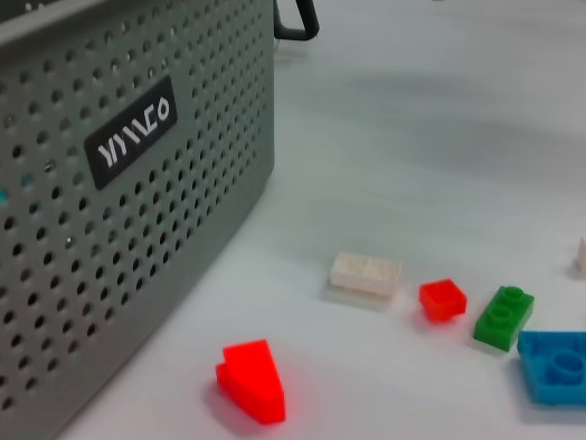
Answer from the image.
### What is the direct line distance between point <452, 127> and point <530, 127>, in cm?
around 5.2 centimetres

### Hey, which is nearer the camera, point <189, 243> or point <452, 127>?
point <189, 243>

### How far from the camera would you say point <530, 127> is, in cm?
around 47.6 centimetres

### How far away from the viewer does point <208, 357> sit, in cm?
around 29.8 centimetres

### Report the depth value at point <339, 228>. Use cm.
around 37.9 centimetres

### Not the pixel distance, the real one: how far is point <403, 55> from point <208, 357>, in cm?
around 38.9 centimetres

